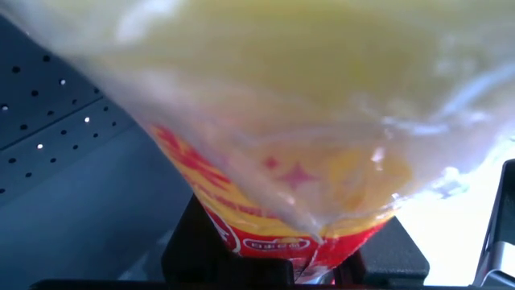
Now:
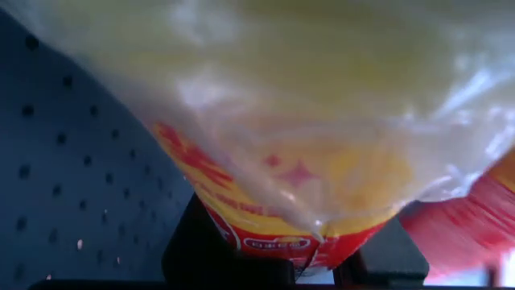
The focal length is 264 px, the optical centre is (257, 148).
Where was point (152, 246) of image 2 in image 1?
[99, 132]
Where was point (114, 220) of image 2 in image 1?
[72, 84]
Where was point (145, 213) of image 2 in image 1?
[99, 95]
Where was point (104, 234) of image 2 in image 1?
[61, 91]
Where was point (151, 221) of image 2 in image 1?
[104, 107]
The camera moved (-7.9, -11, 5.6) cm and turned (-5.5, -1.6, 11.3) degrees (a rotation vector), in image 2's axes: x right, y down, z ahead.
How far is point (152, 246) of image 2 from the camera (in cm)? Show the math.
Match in image 1: (99, 132)
Lens distortion: small
Corrected for the turn = (99, 132) rotated by (5.5, 1.6, -11.3) degrees = (106, 137)
Disparity in y = 137 − 246 = -109 px
Pixels from centre = 137 − 148 = -11 px
Depth = (focal length × move down − pixels from centre × move ahead) / disparity = (264 × (-11) − (-11) × 5.6) / (-109) = (-2904 − (-61.6)) / (-109) = -2842.4 / (-109) = 26.1 cm
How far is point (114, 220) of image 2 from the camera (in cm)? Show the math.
Match in image 1: (72, 84)
Lens distortion: small
Corrected for the turn = (72, 84) rotated by (5.5, 1.6, -11.3) degrees = (68, 96)
Disparity in y = 96 − 220 = -124 px
Pixels from centre = 96 − 148 = -52 px
Depth = (focal length × move down − pixels from centre × move ahead) / disparity = (264 × (-11) − (-52) × 5.6) / (-124) = (-2904 − (-291.2)) / (-124) = -2612.8 / (-124) = 21.1 cm
